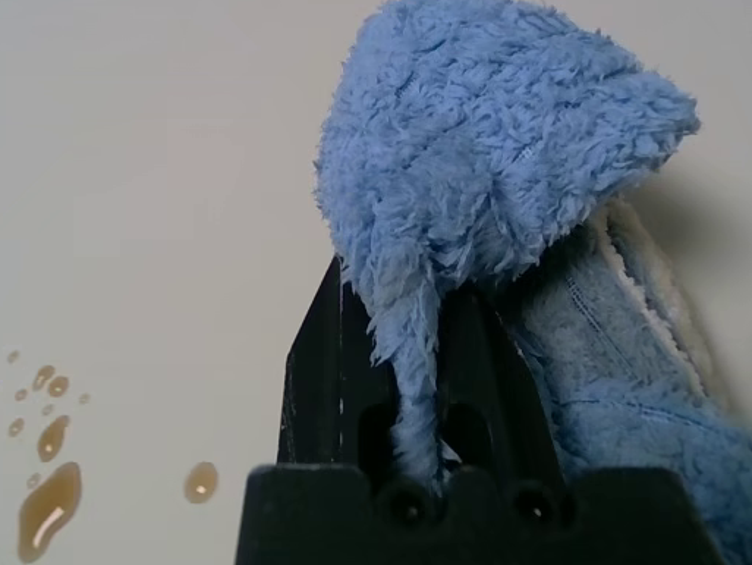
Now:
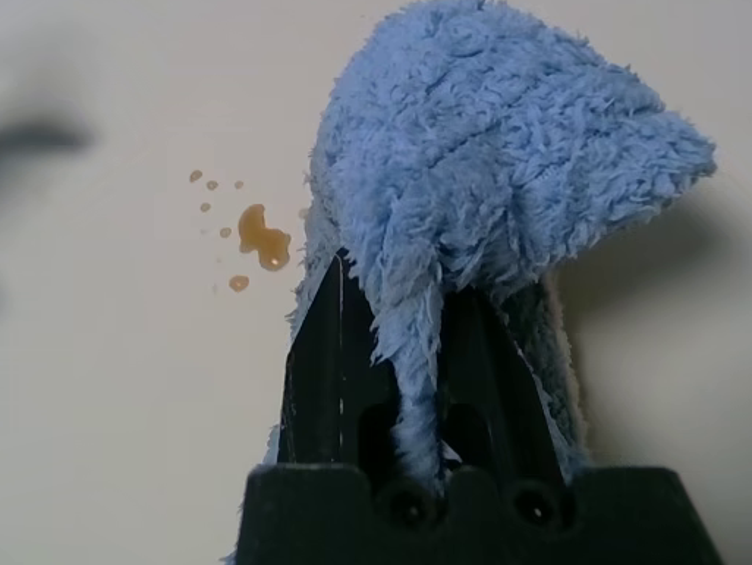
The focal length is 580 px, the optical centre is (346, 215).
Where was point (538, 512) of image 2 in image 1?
on the gripper
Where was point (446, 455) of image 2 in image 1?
on the gripper
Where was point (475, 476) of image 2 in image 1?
on the gripper
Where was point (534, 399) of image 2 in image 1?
on the gripper
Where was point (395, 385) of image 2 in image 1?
on the gripper
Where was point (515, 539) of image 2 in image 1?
on the gripper
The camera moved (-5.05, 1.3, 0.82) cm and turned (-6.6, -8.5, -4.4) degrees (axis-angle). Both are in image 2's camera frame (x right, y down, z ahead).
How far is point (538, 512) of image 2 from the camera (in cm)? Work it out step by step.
Same point in image 1: it moves with the camera, so can't triangulate
Depth by eye ≈ 6.2 cm
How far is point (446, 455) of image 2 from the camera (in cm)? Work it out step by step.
Same point in image 1: it moves with the camera, so can't triangulate
Depth by eye ≈ 8.0 cm
